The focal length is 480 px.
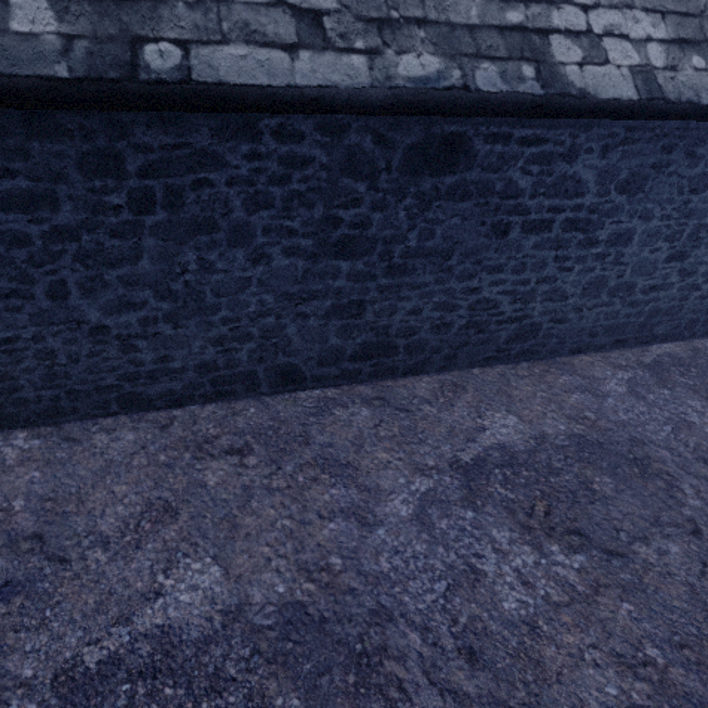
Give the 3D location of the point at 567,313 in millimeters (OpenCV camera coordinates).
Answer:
(2479, -476, 5848)

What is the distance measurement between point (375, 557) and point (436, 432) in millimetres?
1585

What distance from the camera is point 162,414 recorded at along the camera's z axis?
4.59m

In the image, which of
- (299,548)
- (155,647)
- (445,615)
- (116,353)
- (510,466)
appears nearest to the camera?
(155,647)

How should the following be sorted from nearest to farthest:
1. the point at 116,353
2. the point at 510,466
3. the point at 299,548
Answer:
1. the point at 299,548
2. the point at 116,353
3. the point at 510,466

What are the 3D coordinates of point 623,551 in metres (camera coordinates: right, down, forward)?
(2.11, 1.56, 3.94)

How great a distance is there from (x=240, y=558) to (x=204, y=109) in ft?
10.5

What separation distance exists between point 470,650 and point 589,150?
4359mm

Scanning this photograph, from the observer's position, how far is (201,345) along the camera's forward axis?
4.40m

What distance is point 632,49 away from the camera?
4.48m

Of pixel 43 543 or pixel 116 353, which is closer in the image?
pixel 43 543

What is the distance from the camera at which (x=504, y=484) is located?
437 centimetres

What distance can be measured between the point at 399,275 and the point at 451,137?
128 centimetres

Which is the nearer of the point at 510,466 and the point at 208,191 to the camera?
the point at 208,191

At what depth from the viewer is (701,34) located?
4.82 m

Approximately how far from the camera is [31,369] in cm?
394

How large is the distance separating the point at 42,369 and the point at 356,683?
11.5ft

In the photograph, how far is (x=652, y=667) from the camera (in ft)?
10.6

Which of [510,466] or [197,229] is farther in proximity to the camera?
[510,466]

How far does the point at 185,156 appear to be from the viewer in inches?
136

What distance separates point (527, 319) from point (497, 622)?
11.1 ft

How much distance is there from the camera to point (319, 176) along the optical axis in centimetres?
390

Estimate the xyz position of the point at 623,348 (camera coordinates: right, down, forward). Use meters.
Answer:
(3.51, -0.06, 6.60)
